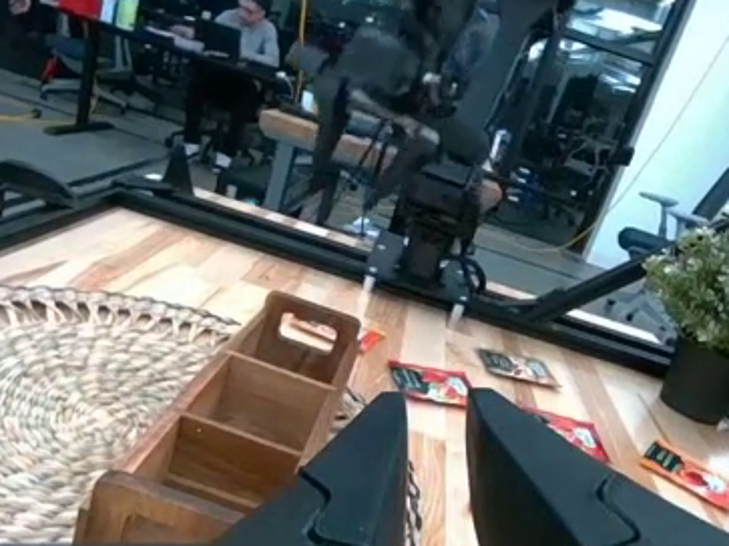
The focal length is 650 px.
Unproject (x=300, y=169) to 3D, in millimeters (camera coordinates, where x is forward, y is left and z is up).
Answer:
(2225, 215, 345)

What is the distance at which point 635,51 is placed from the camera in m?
4.345

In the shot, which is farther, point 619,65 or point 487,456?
point 619,65

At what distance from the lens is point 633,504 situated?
0.212ft

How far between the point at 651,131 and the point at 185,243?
14.507ft

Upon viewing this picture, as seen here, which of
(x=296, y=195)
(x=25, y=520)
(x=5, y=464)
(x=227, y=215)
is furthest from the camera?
(x=296, y=195)

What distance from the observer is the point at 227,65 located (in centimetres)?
422.1

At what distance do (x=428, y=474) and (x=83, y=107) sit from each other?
4.896m

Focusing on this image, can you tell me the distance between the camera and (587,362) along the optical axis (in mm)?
737

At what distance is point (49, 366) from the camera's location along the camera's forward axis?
0.414 m

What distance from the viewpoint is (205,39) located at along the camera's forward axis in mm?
4249

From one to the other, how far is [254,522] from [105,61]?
5281 mm

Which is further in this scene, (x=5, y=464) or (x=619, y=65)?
(x=619, y=65)

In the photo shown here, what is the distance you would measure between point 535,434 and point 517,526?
0.044 ft

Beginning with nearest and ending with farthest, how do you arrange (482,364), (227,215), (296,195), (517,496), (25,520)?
1. (517,496)
2. (25,520)
3. (482,364)
4. (227,215)
5. (296,195)

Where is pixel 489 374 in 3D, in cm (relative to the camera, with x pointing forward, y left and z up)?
(62.0, -12.0, -9.8)

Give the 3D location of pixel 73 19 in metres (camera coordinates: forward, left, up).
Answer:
(4.246, 1.843, 1.605)

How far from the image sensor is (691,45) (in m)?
4.300

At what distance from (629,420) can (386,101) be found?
0.376 meters

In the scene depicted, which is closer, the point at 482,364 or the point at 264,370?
the point at 264,370

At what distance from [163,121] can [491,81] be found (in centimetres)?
465.7

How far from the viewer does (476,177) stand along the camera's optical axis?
700 millimetres

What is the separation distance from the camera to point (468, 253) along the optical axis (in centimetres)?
78.7
